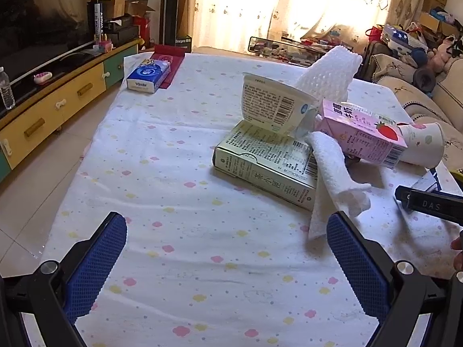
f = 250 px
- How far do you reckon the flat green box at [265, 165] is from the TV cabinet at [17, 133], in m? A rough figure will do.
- 1.35 meters
